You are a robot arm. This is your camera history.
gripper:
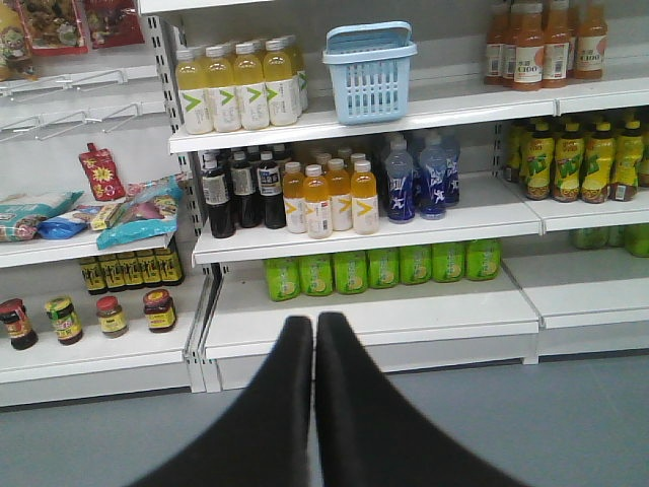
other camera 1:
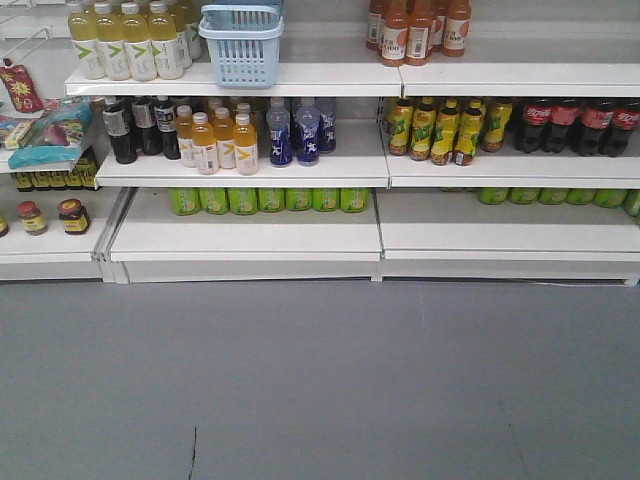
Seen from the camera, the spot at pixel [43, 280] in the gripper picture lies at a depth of 5.5 ft.
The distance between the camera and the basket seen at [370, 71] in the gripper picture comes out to 3.5 ft.
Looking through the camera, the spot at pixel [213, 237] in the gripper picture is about 4.4 ft away.
